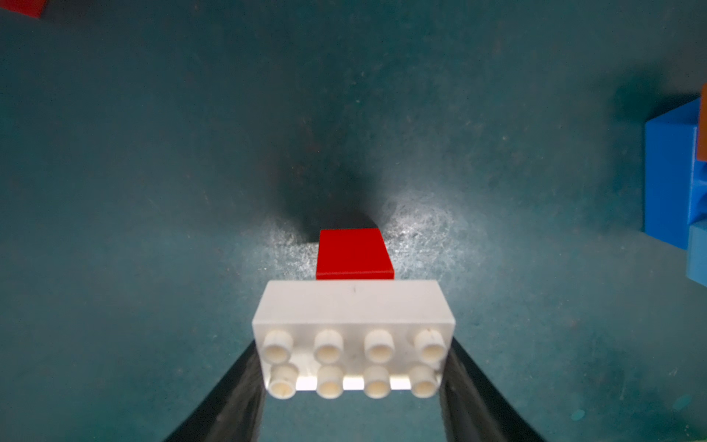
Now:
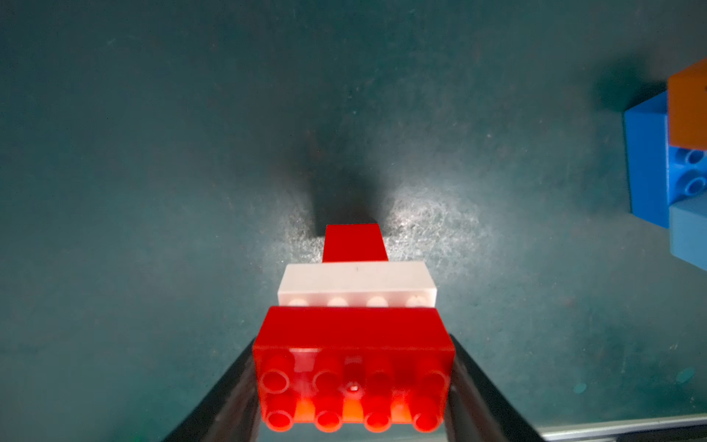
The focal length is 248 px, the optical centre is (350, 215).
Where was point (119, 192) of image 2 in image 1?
[70, 177]
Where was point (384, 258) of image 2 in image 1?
[390, 274]
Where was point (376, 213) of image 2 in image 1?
[376, 218]
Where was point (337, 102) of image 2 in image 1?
[339, 88]
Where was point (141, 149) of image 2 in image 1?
[100, 126]
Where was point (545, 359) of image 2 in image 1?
[545, 384]
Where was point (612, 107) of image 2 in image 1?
[633, 117]
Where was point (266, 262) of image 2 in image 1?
[245, 268]
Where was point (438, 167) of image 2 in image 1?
[446, 170]
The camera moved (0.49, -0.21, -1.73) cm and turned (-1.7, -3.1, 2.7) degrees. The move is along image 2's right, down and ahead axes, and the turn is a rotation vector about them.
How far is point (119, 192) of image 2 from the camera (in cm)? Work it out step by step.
Match in image 1: (70, 177)
Lens distortion: small
With the camera's turn undone = (70, 177) rotated by (1.7, 3.1, -2.7) degrees = (96, 184)
Parallax in x = 96 - 119 = -23 px
Pixels from centre = 96 - 350 = -254 px
Depth = (focal length * move right - pixels from centre * move ahead) / parallax = (248 * 0.49 - (-254) * (-1.73)) / (-23) = (121.52 - 439.42) / (-23) = -317.9 / (-23) = 13.8 cm
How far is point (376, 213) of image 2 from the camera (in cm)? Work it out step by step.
Match in image 1: (376, 218)
Lens distortion: small
With the camera's turn undone = (376, 218) rotated by (1.7, 3.1, -2.7) degrees = (390, 209)
Parallax in x = 390 - 376 = 14 px
Pixels from centre = 390 - 350 = 40 px
Depth = (focal length * move right - pixels from centre * move ahead) / parallax = (248 * 0.49 - 40 * (-1.73)) / 14 = (121.52 - (-69.2)) / 14 = 190.72 / 14 = 13.6 cm
